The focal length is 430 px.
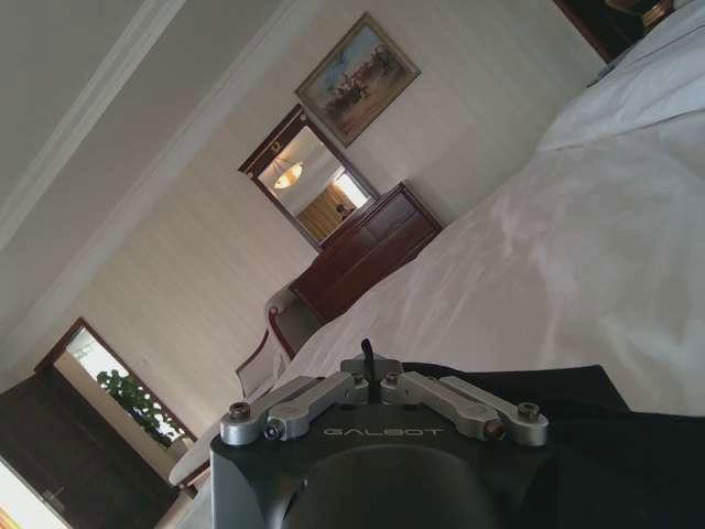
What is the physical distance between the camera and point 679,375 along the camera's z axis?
0.270m

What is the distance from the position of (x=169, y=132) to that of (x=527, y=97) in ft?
9.236

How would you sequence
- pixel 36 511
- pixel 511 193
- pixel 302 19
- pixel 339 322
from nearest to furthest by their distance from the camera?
pixel 511 193
pixel 339 322
pixel 302 19
pixel 36 511

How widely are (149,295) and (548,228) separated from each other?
4.147 meters

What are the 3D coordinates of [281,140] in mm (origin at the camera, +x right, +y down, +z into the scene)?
(-541, -1043, 3508)

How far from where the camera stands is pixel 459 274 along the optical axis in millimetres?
835

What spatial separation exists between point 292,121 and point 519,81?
1.739 m

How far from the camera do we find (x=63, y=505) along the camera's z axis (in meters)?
3.984

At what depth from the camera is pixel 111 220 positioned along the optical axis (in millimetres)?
3891

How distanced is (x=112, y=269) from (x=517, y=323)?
4.412 metres

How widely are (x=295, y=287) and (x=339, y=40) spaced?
193.7cm

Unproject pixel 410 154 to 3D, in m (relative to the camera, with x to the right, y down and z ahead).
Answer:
(0.492, -0.896, 3.397)

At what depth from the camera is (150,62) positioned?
105.92 inches

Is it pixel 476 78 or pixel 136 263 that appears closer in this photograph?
pixel 476 78

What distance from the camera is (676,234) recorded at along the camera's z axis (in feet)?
1.264

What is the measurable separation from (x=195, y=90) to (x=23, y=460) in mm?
3720

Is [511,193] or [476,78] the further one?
[476,78]

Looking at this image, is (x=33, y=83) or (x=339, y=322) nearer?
(x=339, y=322)

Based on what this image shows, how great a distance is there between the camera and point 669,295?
0.326 metres

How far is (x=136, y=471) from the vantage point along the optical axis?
15.219ft

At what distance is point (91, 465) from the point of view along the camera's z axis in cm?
435.8

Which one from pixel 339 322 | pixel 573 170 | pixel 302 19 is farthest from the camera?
pixel 302 19

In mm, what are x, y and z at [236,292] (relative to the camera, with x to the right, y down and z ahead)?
(-1024, 222, 3961)
